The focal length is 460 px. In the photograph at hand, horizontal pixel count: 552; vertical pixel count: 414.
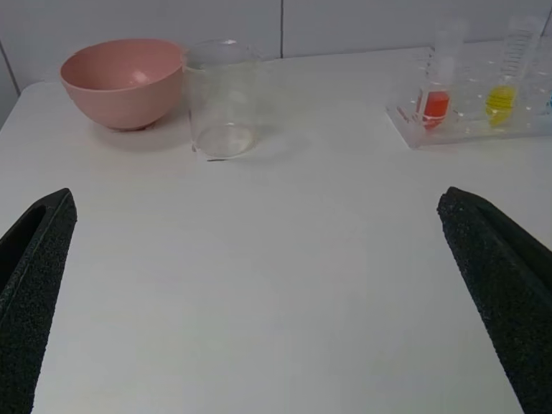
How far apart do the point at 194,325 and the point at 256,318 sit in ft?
0.16

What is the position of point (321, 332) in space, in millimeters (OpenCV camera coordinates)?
(33, 95, 352)

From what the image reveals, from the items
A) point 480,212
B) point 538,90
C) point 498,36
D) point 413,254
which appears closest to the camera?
point 480,212

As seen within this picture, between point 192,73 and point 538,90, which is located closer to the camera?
point 192,73

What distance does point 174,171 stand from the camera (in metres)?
0.49

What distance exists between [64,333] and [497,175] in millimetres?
430

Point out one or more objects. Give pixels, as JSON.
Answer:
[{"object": "beaker", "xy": [222, 99]}]

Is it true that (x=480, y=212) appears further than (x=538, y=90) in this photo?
No

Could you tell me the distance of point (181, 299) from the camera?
1.217 feet

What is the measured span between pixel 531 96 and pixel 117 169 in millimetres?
476

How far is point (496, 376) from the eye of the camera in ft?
1.08

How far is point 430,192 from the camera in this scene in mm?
468

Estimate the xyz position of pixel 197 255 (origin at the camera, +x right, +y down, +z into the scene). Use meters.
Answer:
(-0.070, 0.043, 0.405)

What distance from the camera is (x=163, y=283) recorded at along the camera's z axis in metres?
0.38

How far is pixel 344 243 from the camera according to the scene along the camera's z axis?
1.374 feet

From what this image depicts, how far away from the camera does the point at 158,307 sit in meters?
0.36

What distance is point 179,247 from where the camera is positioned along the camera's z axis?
1.351 ft

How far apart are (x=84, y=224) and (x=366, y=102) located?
0.36m
